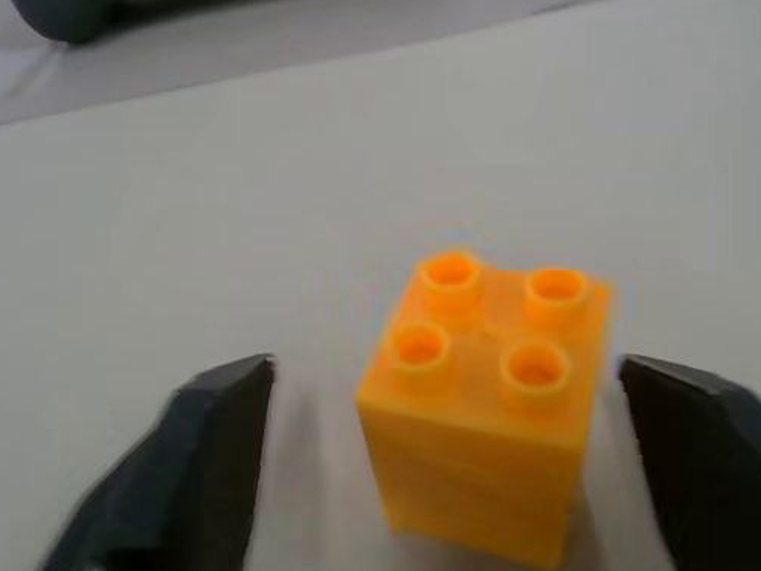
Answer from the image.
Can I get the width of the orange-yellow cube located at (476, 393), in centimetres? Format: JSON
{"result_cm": 3.2}

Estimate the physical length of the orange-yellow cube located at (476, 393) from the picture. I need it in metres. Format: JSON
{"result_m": 0.046}

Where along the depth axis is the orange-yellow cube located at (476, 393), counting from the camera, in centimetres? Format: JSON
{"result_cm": 8.5}

